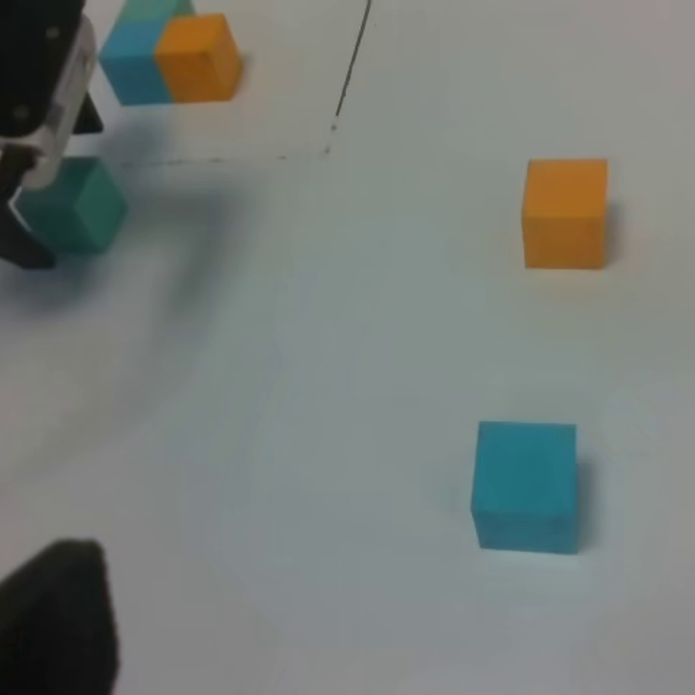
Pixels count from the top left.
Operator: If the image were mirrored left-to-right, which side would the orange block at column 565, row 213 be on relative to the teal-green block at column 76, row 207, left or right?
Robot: Left.
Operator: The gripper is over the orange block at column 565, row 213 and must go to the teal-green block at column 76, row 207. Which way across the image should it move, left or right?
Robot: Left.
